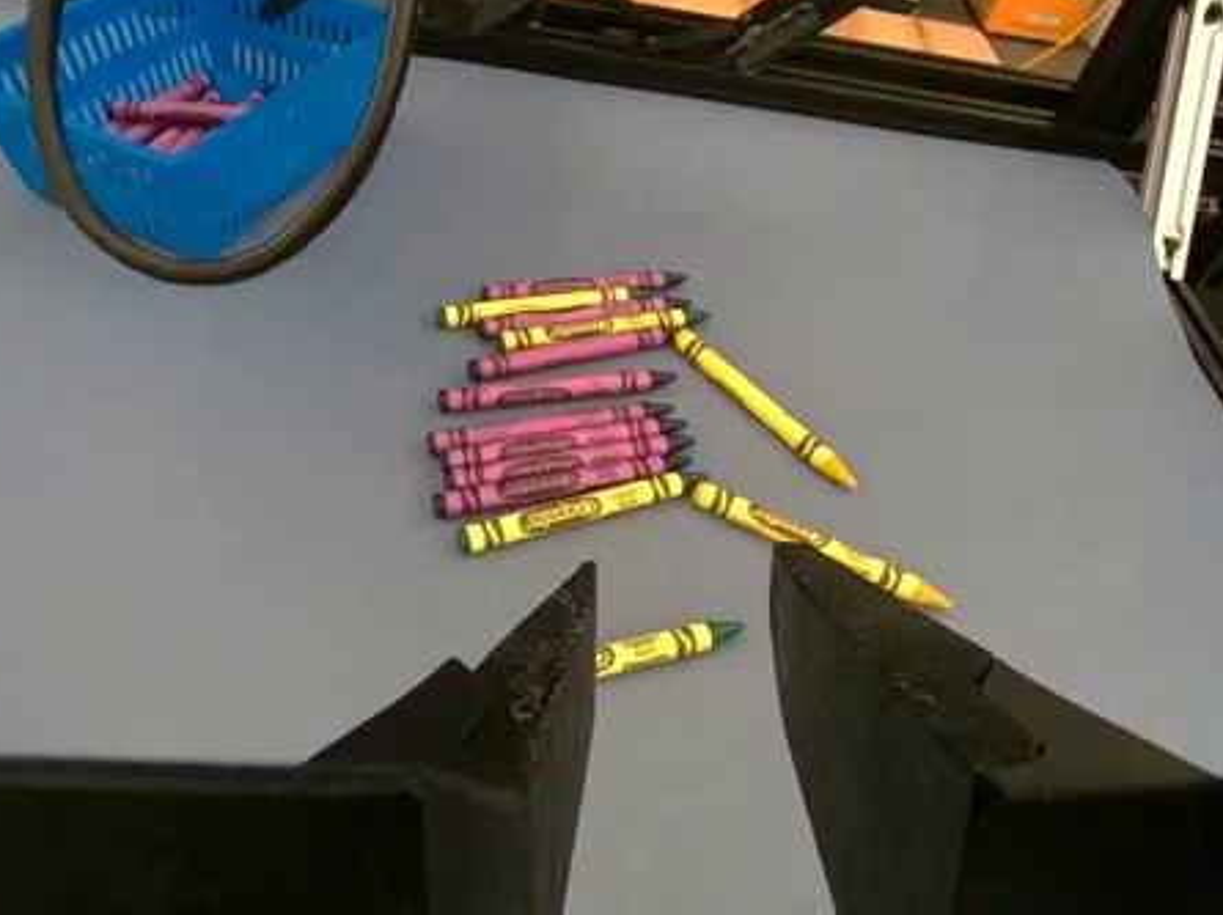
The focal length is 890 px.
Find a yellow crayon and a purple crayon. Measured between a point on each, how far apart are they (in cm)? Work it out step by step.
Yellow crayon: pixel (691, 342), depth ≈ 35.5 cm
Purple crayon: pixel (641, 278), depth ≈ 37.7 cm
Gap in the image plane ≈ 3.4 cm
Depth gap = 37.7 - 35.5 = 2.2 cm
Straight-line distance = sqrt(gap in the image plane^2 + depth gap^2) = sqrt(3.4^2 + 2.2^2) = 4.0 cm
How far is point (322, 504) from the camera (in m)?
0.29
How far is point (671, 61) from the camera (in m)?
0.49
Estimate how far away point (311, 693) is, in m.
0.24
